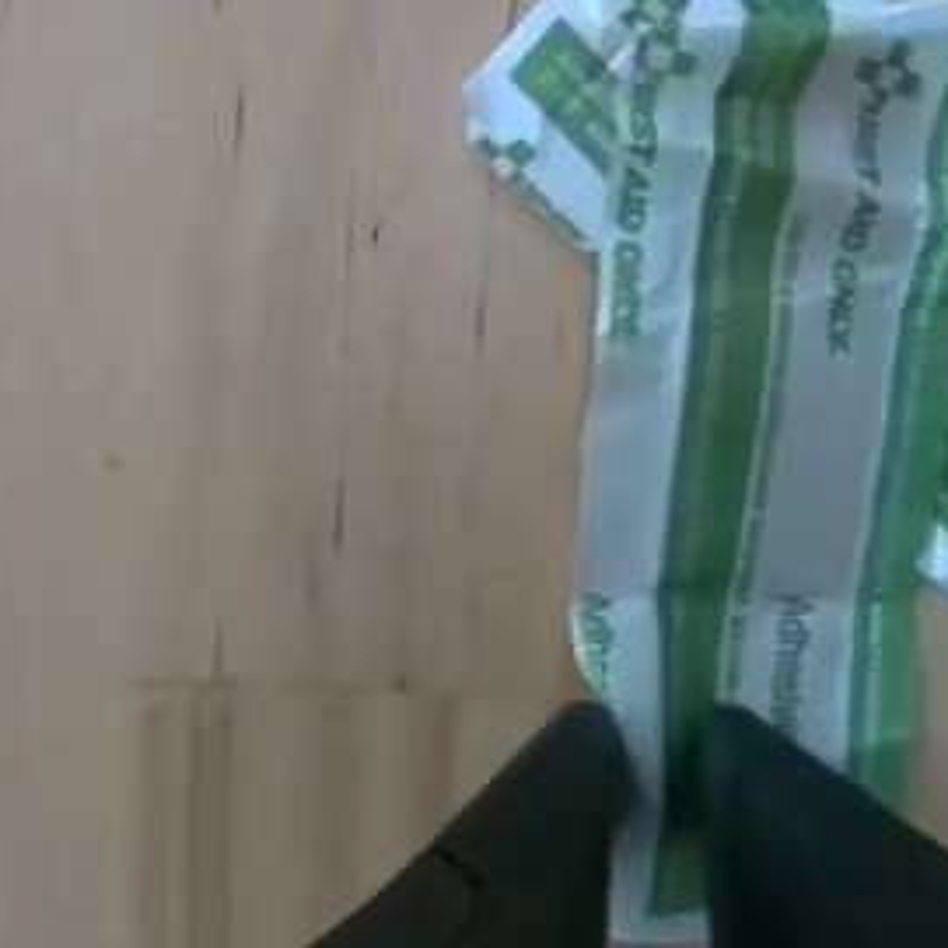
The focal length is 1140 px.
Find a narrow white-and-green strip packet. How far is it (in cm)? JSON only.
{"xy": [806, 117], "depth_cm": 10.3}
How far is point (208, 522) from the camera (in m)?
0.110
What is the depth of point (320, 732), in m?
0.112
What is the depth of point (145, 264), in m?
0.107
